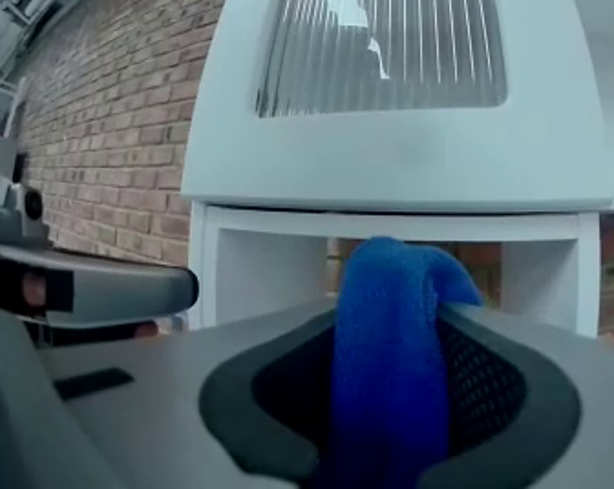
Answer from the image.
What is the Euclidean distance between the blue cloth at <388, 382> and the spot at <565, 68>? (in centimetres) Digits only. 19
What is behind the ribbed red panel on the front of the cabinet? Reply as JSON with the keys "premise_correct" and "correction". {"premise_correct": false, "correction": "The ribbed panel is not red; it looks clear or greyish, set in a white frame."}
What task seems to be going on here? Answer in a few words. Possibly wiping a white cabinet with a cloth
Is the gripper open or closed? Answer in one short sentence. The gripper looks closed on the item it is holding.
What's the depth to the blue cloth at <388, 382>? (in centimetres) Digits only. 9
